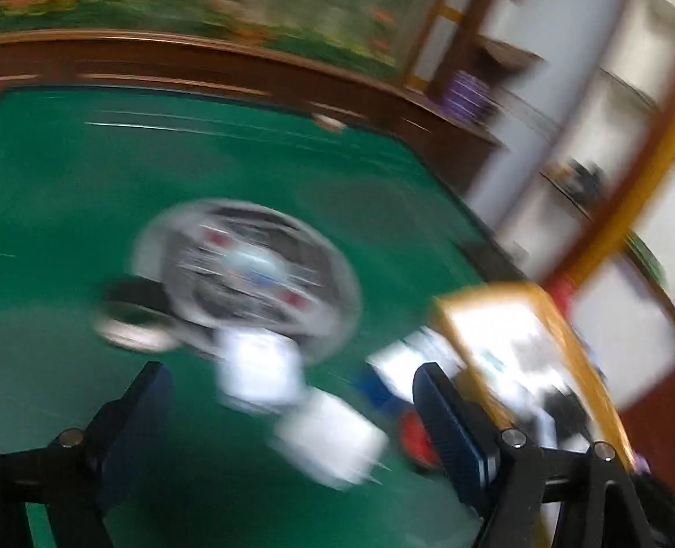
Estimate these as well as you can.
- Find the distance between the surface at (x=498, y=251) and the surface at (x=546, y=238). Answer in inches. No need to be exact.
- 42 in.
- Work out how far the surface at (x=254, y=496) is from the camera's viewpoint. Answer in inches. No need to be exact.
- 7 in.
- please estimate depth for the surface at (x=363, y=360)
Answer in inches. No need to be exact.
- 11 in.
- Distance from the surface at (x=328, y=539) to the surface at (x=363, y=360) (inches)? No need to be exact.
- 6 in.
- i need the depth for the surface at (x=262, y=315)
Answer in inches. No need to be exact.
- 11 in.
